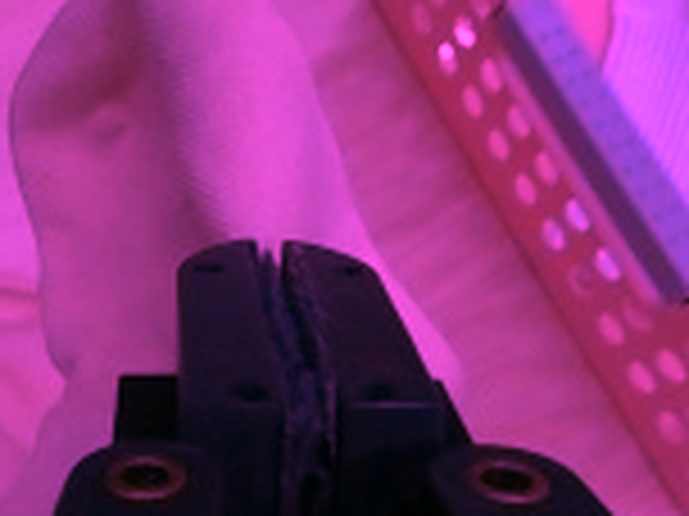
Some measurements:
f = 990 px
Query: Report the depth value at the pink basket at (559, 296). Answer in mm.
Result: Approximately 298 millimeters.
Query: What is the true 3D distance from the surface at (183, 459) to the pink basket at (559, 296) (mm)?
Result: Approximately 235 millimeters.
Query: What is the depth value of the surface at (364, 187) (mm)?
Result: Approximately 305 millimeters.
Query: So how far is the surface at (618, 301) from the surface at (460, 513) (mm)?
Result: Approximately 208 millimeters.
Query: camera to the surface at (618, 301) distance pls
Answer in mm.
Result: Approximately 271 millimeters.
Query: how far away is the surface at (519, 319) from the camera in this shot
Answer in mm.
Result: Approximately 302 millimeters.
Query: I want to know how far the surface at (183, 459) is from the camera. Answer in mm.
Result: Approximately 75 millimeters.
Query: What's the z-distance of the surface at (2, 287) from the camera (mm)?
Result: Approximately 268 millimeters.
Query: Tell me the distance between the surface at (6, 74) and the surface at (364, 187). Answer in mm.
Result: Approximately 114 millimeters.
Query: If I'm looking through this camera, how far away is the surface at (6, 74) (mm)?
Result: Approximately 289 millimeters.
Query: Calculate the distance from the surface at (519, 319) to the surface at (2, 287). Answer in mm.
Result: Approximately 151 millimeters.
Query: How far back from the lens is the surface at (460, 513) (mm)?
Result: Approximately 73 millimeters.
